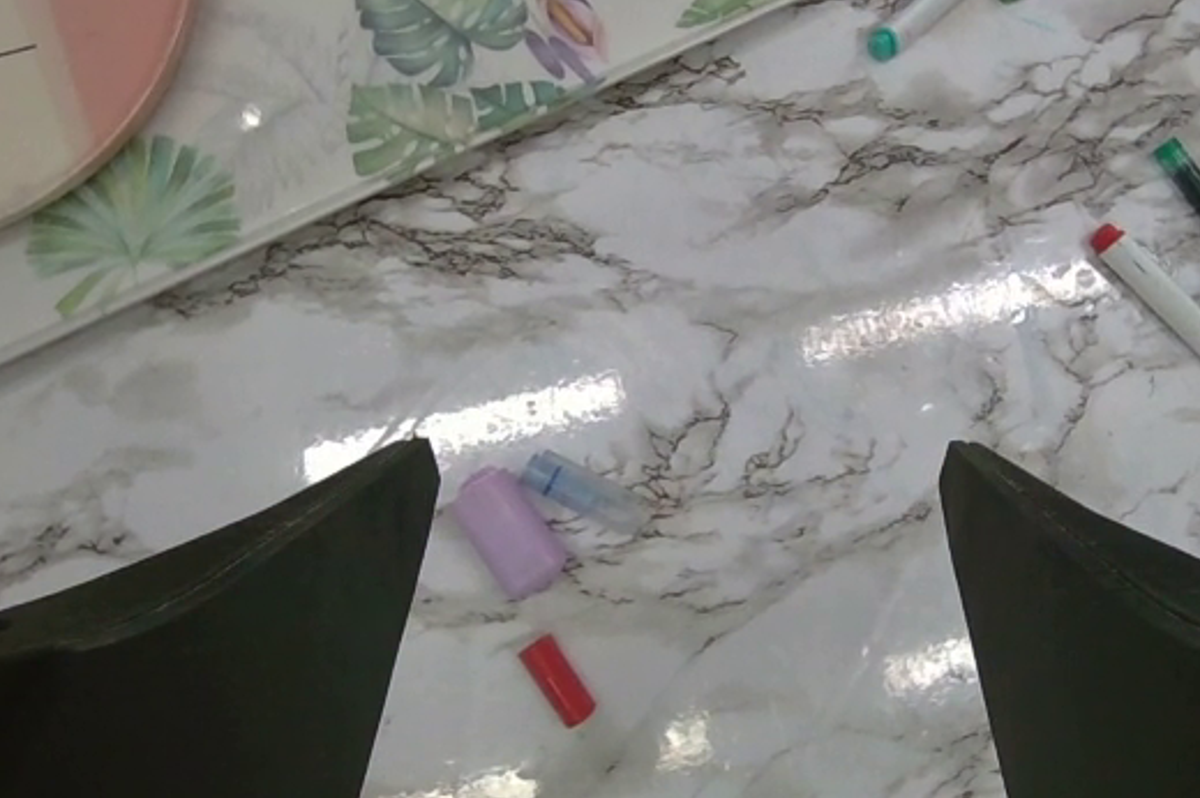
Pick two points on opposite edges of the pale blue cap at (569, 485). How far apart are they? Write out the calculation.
Real size ~ 4.6 cm
Edges: (527, 464), (645, 523)
Size in the image = sqrt((645 - 527)**2 + (523 - 464)**2) = 132 px
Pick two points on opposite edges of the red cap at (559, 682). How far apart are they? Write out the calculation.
Real size ~ 3.2 cm
Edges: (531, 641), (586, 721)
Size in the image = sqrt((586 - 531)**2 + (721 - 641)**2) = 97 px
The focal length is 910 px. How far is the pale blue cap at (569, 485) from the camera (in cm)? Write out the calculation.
Distance = focal length * real size / size in the image = 910 * 4.6 / 132 = 31.7 cm
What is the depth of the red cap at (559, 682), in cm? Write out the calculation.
Distance = focal length * real size / size in the image = 910 * 3.2 / 97 = 30.0 cm
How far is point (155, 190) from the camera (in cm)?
31.7
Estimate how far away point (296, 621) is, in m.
0.102
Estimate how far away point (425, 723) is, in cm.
30.4
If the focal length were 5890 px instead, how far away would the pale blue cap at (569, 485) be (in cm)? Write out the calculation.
Distance = focal length * real size / size in the image = 5890 * 4.6 / 132 = 205.3 cm
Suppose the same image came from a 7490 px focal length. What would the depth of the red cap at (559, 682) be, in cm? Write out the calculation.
Distance = focal length * real size / size in the image = 7490 * 3.2 / 97 = 247.1 cm
